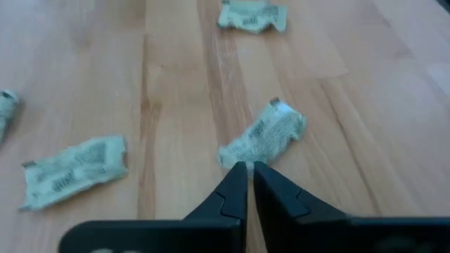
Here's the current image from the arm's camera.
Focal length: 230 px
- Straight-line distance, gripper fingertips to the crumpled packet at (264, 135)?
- 2.2 cm
